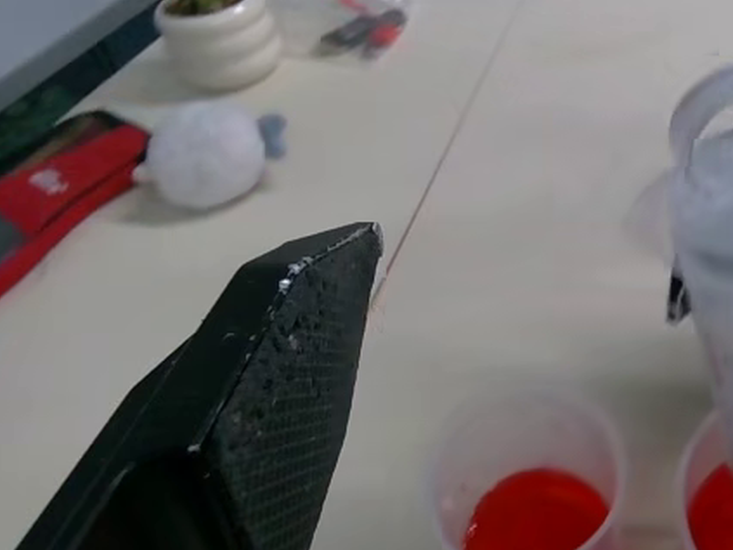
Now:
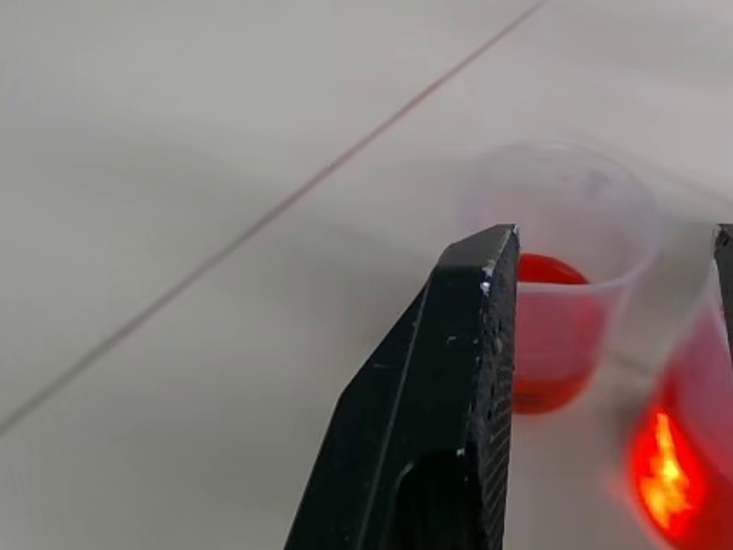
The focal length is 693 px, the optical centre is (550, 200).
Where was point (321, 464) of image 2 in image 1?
on the gripper
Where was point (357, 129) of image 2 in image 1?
hidden
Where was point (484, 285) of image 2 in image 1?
on the gripper
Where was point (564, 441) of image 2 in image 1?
out of view
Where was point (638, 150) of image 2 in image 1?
[586, 281]
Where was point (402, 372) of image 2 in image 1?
on the gripper
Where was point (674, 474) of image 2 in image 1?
out of view
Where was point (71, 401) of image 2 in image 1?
out of view
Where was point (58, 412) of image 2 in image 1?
out of view
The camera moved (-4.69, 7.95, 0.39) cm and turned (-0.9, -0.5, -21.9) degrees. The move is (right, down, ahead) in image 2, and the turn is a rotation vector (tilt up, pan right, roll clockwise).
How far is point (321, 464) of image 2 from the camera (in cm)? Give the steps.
Match in image 1: it moves with the camera, so can't triangulate
Depth by eye ≈ 6.3 cm
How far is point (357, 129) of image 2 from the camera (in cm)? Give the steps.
Match in image 1: hidden, so can't triangulate
Depth by eye ≈ 38.5 cm
